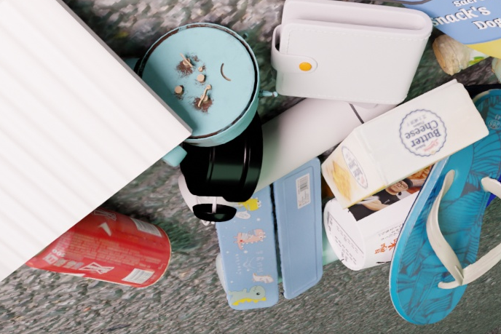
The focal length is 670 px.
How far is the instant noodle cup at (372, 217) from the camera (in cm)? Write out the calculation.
Edge pixels: (323, 210), (428, 175)
Actual size parallel to the image plane ≈ 13.1 cm
Size in pixels = sqrt((428 - 323)^2 + (210 - 175)^2) = 111 px
Depth = focal length * actual size / size in pixels = 670 * 13.1 / 111 = 79.1 cm
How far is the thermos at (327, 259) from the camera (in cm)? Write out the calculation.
Edge pixels: (217, 273), (329, 244)
Actual size parallel to the image plane ≈ 14.9 cm
Size in pixels = sqrt((329 - 217)^2 + (273 - 244)^2) = 116 px
Depth = focal length * actual size / size in pixels = 670 * 14.9 / 116 = 86.1 cm
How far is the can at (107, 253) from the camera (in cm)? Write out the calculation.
Edge pixels: (45, 248), (166, 270)
Actual size parallel to the image plane ≈ 11.6 cm
Size in pixels = sqrt((166 - 45)^2 + (270 - 248)^2) = 123 px
Depth = focal length * actual size / size in pixels = 670 * 11.6 / 123 = 63.2 cm
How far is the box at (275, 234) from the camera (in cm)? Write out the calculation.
Edge pixels: (317, 158), (231, 307)
Actual size parallel to the image plane ≈ 19.5 cm
Size in pixels = sqrt((317 - 231)^2 + (307 - 158)^2) = 172 px
Depth = focal length * actual size / size in pixels = 670 * 19.5 / 172 = 76.0 cm
